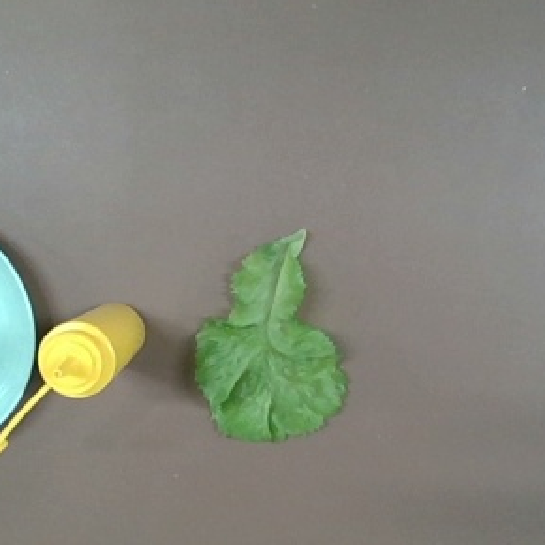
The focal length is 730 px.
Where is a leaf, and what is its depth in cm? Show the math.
Location: (271, 380)
Opposite edges: (240, 269), (287, 434)
Size in the image = √((287 - 240)² + (434 - 269)²) = 172 px
True size ≈ 13.7 cm
Distance = focal length · true size / size in the image = 730 · 13.7 / 172 = 58.1 cm
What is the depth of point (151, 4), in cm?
54.8
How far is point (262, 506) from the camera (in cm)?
60.7
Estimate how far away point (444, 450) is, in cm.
59.6
